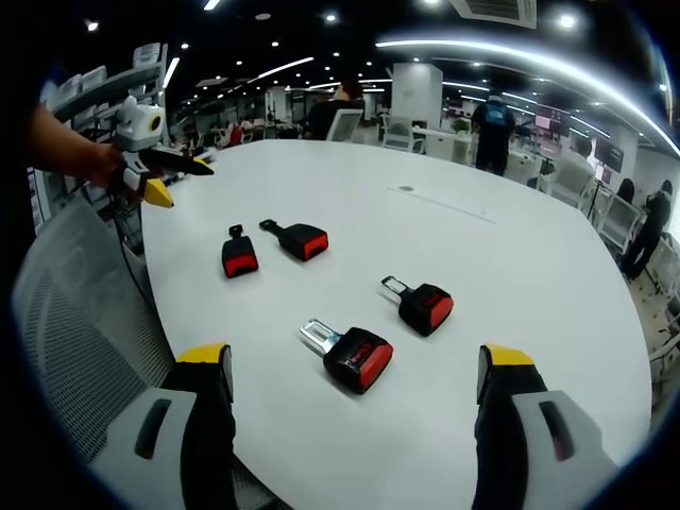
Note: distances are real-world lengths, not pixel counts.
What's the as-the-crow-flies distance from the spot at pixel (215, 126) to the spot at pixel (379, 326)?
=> about 7232 millimetres
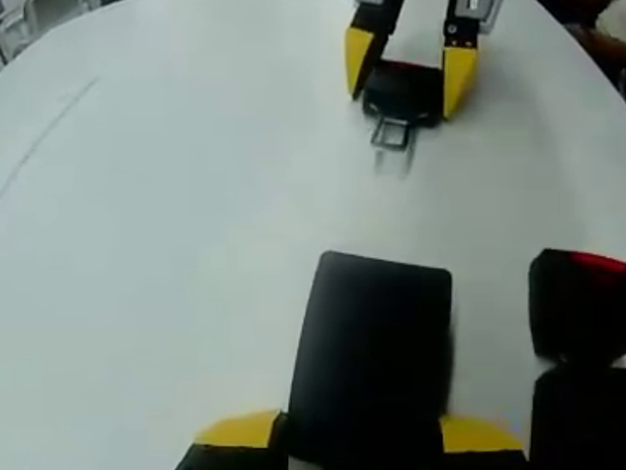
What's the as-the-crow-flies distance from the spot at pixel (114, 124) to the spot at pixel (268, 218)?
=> about 188 millimetres
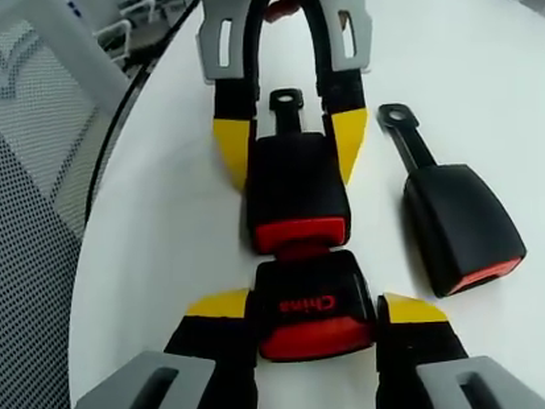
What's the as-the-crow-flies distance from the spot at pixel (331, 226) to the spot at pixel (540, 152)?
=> about 213 millimetres
